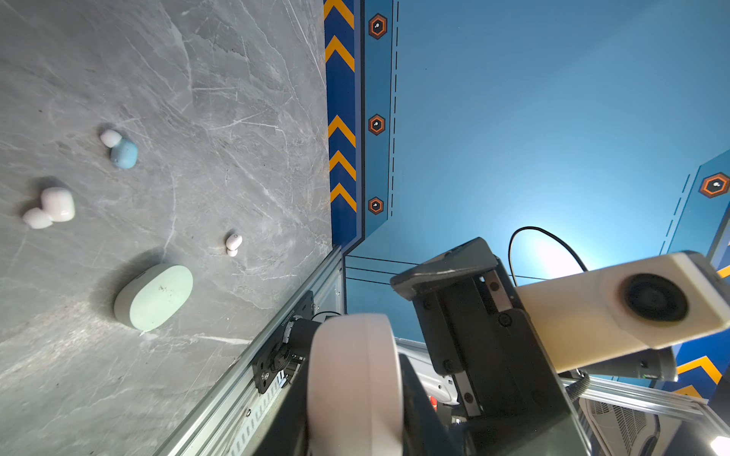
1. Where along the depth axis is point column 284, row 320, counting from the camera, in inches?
18.6
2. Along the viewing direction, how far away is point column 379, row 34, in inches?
23.1
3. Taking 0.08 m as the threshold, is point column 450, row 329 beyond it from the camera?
yes
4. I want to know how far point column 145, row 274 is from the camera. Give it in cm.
22.4
